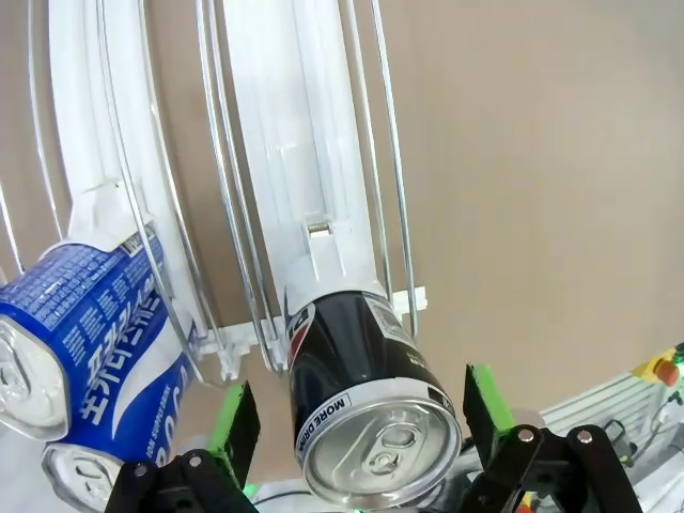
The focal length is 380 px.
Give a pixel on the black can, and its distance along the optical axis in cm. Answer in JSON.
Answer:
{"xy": [369, 410], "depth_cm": 10.9}

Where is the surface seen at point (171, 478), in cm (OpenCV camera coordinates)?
(-4.9, 5.6, 8.9)

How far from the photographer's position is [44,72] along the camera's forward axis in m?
0.164

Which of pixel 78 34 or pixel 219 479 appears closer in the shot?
pixel 219 479

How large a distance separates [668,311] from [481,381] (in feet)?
1.265

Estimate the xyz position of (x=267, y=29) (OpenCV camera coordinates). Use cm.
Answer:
(-4.6, -13.9, 18.4)

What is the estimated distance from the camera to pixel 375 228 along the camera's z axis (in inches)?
9.56

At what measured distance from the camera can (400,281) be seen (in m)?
0.260

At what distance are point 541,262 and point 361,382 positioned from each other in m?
0.221

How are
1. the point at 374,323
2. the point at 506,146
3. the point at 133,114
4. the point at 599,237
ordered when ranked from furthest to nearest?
the point at 599,237, the point at 506,146, the point at 133,114, the point at 374,323

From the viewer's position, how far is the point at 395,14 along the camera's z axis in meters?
0.197

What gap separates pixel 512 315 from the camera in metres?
0.289

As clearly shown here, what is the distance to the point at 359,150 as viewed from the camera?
8.61 inches

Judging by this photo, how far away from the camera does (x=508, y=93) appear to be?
0.226 m

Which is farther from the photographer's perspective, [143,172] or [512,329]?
[512,329]

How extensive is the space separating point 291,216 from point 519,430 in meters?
0.170

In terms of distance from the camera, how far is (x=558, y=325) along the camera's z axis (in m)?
0.304

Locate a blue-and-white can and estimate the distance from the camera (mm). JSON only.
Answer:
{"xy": [91, 322], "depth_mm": 117}

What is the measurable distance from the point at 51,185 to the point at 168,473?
8.16 inches
